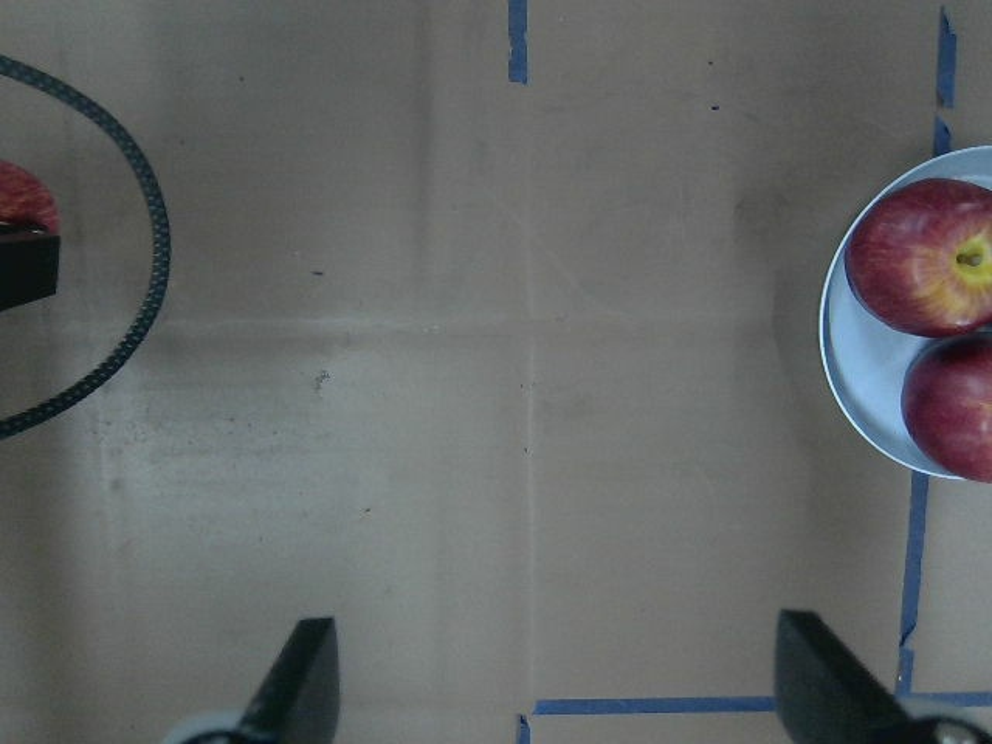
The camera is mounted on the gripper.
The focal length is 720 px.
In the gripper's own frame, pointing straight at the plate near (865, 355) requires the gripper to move up.
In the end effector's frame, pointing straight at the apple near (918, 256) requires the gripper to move up.
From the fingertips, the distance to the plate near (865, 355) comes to 0.319 meters.
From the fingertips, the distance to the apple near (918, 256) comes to 0.280 meters.
